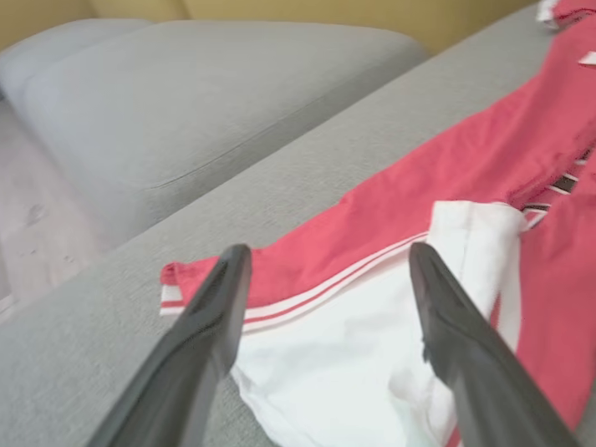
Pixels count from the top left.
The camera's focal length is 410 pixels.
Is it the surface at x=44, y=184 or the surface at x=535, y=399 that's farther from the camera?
The surface at x=44, y=184.

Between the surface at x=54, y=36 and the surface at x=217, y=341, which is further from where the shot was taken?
The surface at x=54, y=36.

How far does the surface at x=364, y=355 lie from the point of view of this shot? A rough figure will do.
Roughly 16 cm.

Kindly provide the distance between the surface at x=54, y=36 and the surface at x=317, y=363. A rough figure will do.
Roughly 213 cm.

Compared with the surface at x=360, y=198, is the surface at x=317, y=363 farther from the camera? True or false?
False.

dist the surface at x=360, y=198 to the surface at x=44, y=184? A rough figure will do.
Roughly 154 cm.

